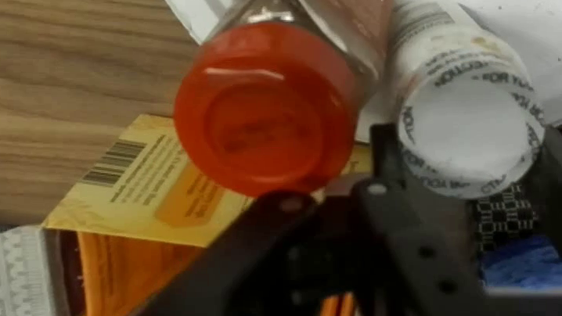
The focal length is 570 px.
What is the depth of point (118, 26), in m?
0.249
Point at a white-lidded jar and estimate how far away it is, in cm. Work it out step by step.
Pixel: (467, 109)
Edge pixels: (393, 110), (531, 83)
Span in pixels = sqrt((531 - 393)**2 + (110 - 83)**2) = 141 px
Real span ~ 3.4 cm
Depth = focal length * real span / span in pixels = 570 * 3.4 / 141 = 13.7 cm
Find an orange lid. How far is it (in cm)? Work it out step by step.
Pixel: (265, 105)
Edge pixels: (174, 109), (356, 109)
Span in pixels = 356 - 174 = 182 px
Real span ~ 4.0 cm
Depth = focal length * real span / span in pixels = 570 * 4.0 / 182 = 12.5 cm
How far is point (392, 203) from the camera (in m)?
0.120
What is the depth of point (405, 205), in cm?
12.0
